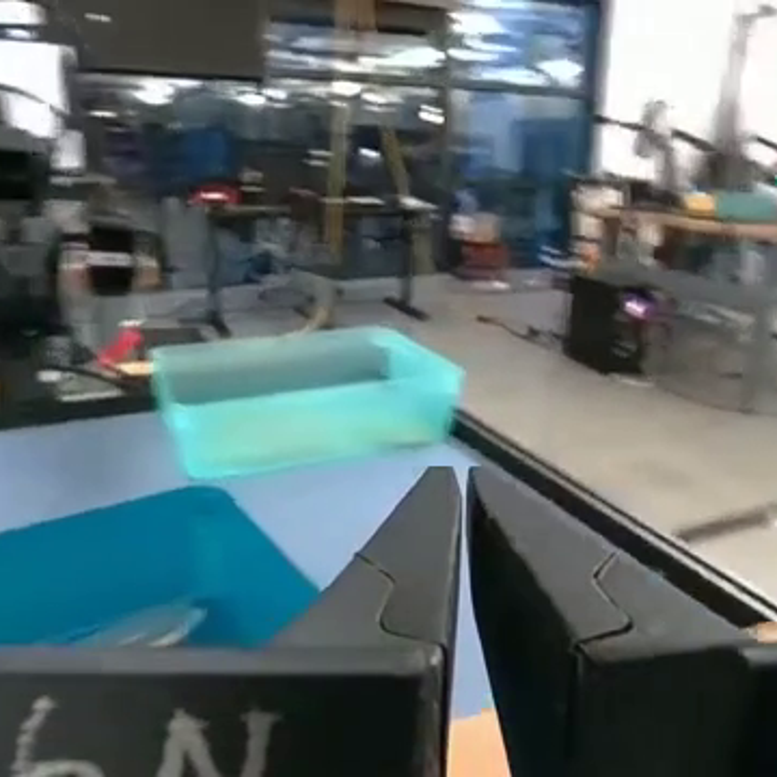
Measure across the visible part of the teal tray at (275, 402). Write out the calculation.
Real size ≈ 25.6 cm
Opposite edges: (163, 415), (463, 383)
Size in the image = √((463 − 163)² + (415 − 383)²) = 302 px
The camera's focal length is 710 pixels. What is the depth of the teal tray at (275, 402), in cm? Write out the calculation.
Distance from the camera = focal length × real size / size in the image = 710 × 25.6 / 302 = 60.2 cm
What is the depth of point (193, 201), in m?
4.370
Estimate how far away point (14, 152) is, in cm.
50.9
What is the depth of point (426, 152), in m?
4.872
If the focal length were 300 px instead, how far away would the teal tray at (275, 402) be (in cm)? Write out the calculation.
Distance from the camera = focal length × real size / size in the image = 300 × 25.6 / 302 = 25.4 cm
